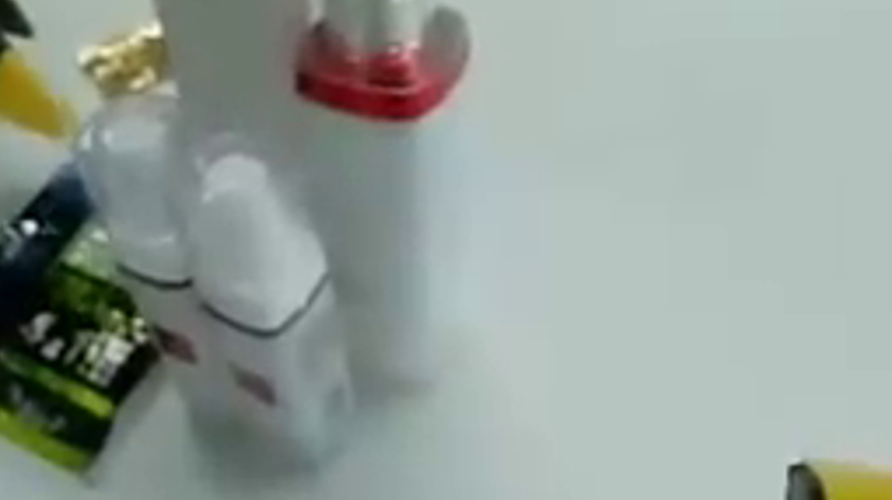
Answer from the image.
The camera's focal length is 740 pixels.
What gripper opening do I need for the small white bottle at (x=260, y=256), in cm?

3.1 cm.

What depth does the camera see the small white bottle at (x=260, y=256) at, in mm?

169 mm.

